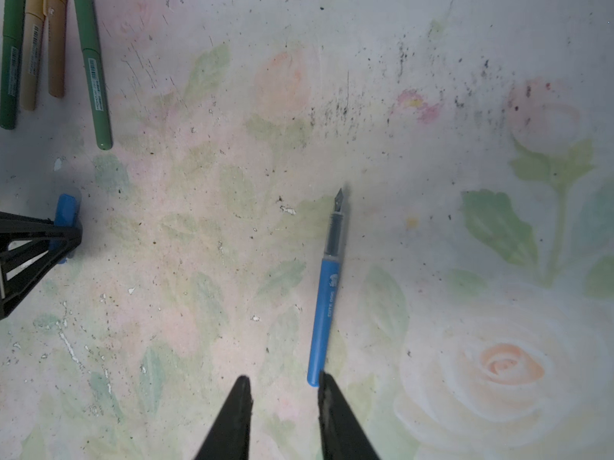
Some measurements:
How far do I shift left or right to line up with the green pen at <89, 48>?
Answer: Roughly 16.2 centimetres left.
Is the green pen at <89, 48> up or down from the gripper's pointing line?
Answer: It's up.
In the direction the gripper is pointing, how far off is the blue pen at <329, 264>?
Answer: I'd say 8.4 centimetres.
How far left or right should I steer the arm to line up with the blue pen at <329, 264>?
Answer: Roughly 3.4 centimetres right.
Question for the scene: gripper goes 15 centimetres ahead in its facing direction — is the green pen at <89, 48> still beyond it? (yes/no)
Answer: Yes.
